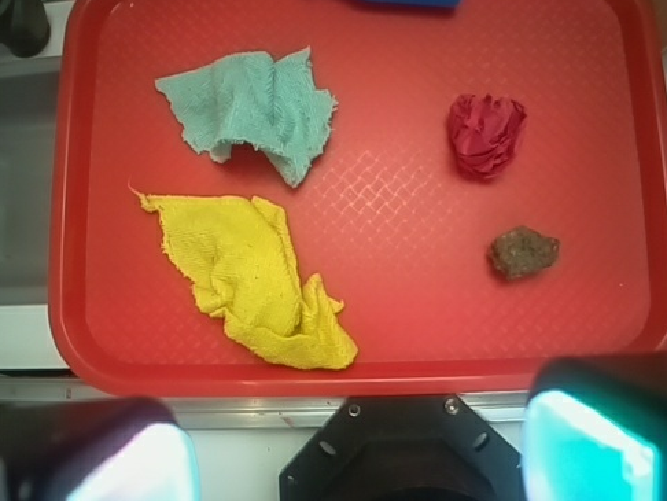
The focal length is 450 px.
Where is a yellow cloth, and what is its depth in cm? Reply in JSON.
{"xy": [229, 245], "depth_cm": 26.3}
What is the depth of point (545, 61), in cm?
30.5
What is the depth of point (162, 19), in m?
0.31
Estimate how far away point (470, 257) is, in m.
0.29
